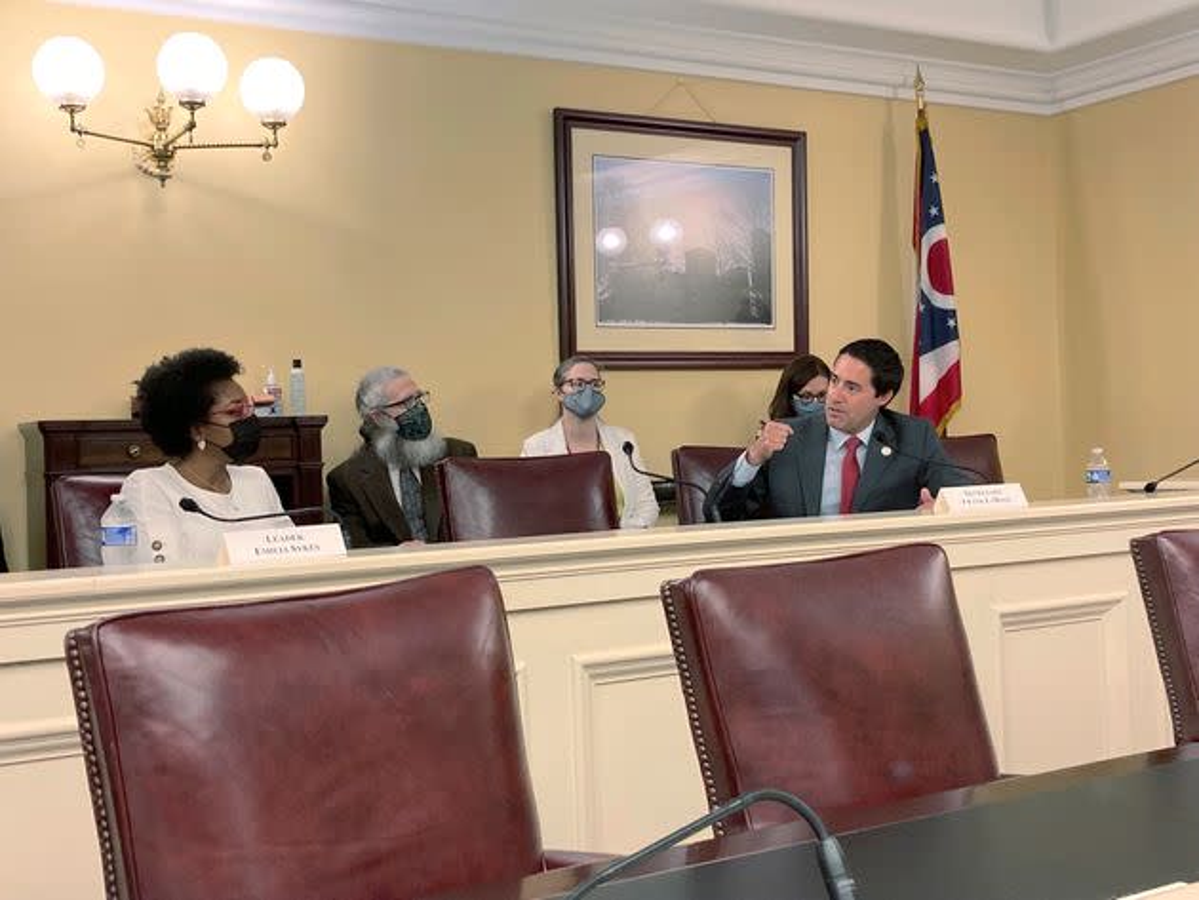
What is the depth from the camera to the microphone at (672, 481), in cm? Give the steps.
Edges: (620, 449), (704, 501)
Actual size parallel to the image plane ~ 26.6 cm
Size in pixels = sqrt((704 - 620)**2 + (501 - 449)**2) = 99 px
Focal length ~ 1460 px
Depth = focal length * actual size / size in pixels = 1460 * 26.6 / 99 = 392.3 cm
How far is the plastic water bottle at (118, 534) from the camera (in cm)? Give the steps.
Edges: (118, 492), (118, 565)
Actual size parallel to the image plane ~ 14.7 cm
Size in pixels = 565 - 492 = 73 px
Depth = focal length * actual size / size in pixels = 1460 * 14.7 / 73 = 294.0 cm
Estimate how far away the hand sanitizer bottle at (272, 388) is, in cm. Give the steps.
Edges: (272, 368), (271, 415)
Actual size parallel to the image plane ~ 15.9 cm
Size in pixels = sqrt((272 - 271)**2 + (415 - 368)**2) = 47 px
Depth = focal length * actual size / size in pixels = 1460 * 15.9 / 47 = 493.9 cm
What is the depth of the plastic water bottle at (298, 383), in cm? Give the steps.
Edges: (297, 358), (296, 415)
Actual size parallel to the image plane ~ 19.7 cm
Size in pixels = sqrt((297 - 296)**2 + (415 - 358)**2) = 57 px
Depth = focal length * actual size / size in pixels = 1460 * 19.7 / 57 = 504.6 cm
